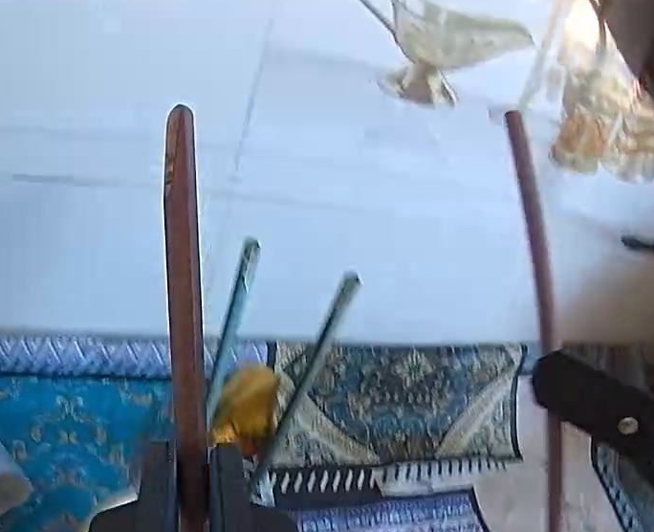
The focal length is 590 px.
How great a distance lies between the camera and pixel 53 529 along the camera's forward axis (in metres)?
0.30

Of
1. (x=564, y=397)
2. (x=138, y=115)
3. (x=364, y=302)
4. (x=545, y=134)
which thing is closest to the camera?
(x=564, y=397)

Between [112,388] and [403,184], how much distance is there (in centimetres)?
24.4

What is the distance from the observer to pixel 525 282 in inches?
18.55

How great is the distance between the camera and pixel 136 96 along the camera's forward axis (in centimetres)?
29.4

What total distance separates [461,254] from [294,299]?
129mm

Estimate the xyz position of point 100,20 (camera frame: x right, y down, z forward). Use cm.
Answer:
(-10.8, -12.7, 26.4)

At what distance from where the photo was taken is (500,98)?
36.1cm

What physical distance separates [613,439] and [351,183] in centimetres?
25.1

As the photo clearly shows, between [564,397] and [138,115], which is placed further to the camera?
[138,115]

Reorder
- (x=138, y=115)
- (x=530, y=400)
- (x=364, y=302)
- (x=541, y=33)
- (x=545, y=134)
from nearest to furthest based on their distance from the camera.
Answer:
(x=138, y=115)
(x=541, y=33)
(x=545, y=134)
(x=364, y=302)
(x=530, y=400)

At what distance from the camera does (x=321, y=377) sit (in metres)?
0.44

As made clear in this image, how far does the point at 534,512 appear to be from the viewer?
442 millimetres

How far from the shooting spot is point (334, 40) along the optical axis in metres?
0.31

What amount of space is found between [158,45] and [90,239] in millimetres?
127

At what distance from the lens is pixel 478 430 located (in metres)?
0.50

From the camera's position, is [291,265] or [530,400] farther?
[530,400]

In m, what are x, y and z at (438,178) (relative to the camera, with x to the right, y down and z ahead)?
(0.075, -0.058, 0.385)

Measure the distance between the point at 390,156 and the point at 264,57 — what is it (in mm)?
104

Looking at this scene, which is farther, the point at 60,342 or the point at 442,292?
the point at 442,292

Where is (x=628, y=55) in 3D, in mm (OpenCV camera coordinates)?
(225, -151, 366)

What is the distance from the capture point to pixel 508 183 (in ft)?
1.33

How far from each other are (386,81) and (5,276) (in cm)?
26.4
